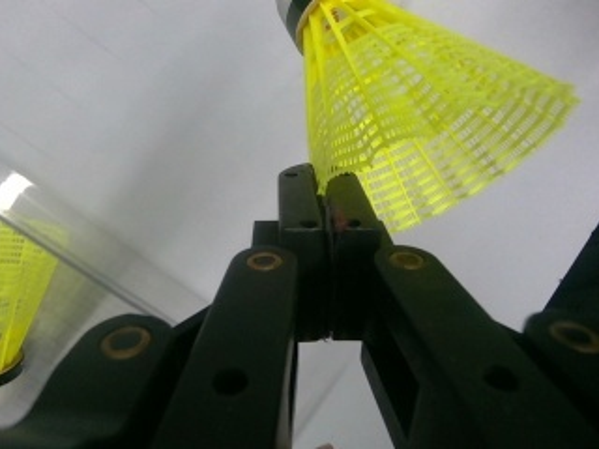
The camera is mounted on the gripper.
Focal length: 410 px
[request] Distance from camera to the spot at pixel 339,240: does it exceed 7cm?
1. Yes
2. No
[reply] 1
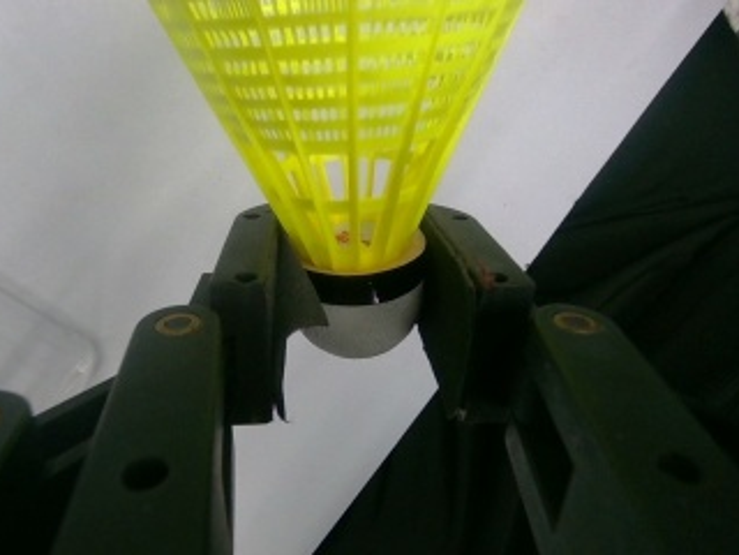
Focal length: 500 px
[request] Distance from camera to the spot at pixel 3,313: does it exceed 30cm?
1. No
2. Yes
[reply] 1
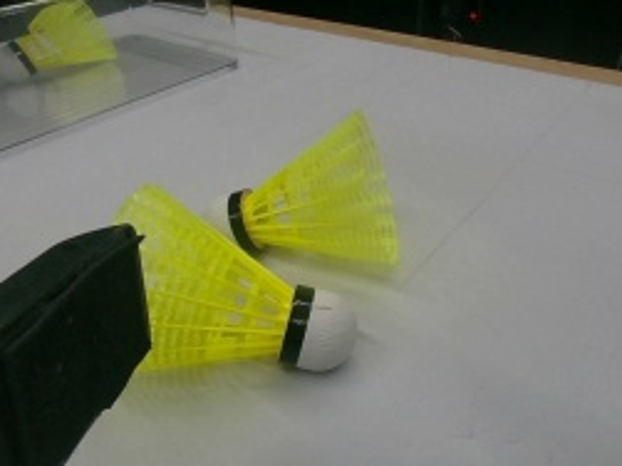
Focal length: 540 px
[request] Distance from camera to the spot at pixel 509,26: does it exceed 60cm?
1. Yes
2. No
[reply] 1
